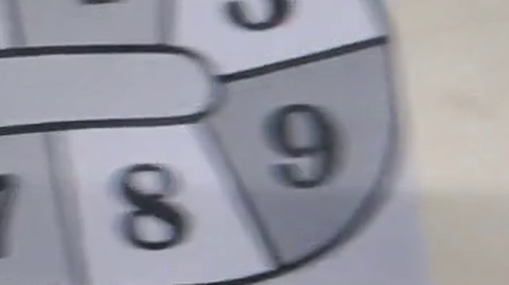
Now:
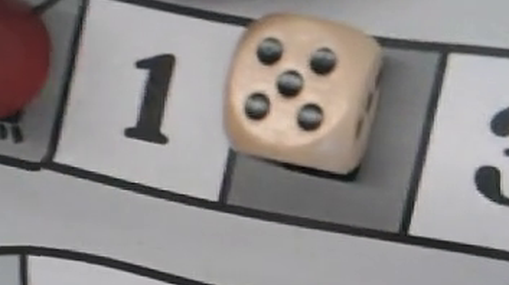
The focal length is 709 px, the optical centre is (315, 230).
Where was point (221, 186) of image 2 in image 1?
out of view
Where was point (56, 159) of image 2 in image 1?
out of view
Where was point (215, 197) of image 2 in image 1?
out of view
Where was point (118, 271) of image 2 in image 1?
out of view
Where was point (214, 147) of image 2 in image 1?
out of view
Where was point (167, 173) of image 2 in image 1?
out of view
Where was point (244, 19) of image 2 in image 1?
out of view
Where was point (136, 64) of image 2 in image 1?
out of view
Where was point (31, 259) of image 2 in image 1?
out of view
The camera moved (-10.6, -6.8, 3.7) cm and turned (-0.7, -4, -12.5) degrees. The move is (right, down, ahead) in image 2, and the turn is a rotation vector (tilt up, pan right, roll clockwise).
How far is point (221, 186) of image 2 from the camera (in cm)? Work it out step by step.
Same point in image 1: out of view, so can't triangulate
Depth by eye ≈ 17.6 cm
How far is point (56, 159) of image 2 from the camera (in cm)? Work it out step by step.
Same point in image 1: out of view, so can't triangulate
Depth by eye ≈ 18.4 cm
